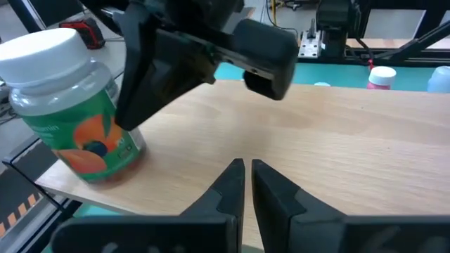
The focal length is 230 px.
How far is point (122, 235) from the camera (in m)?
0.04
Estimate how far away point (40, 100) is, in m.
0.14
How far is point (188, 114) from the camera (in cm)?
25.5
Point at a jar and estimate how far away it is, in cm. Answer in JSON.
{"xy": [67, 105], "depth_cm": 14.6}
